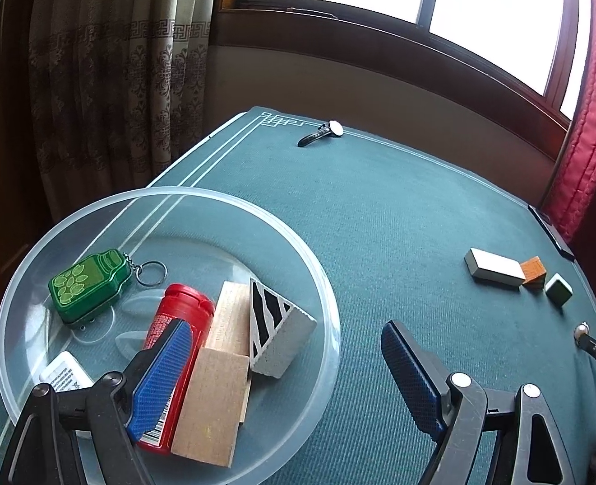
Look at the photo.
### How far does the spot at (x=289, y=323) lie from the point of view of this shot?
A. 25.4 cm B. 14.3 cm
B. 14.3 cm

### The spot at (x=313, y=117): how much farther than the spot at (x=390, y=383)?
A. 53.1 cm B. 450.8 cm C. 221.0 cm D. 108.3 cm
A. 53.1 cm

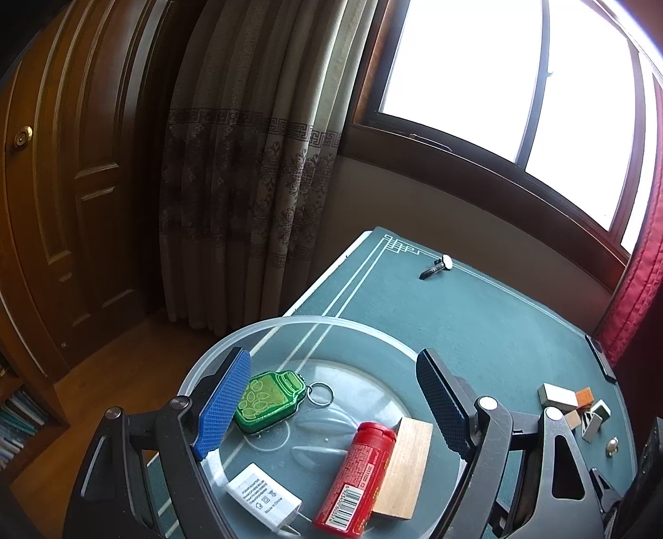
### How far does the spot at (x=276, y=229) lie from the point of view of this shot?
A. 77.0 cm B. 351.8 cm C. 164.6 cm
A. 77.0 cm

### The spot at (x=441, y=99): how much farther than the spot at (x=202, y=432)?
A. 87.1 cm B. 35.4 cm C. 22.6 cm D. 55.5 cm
D. 55.5 cm

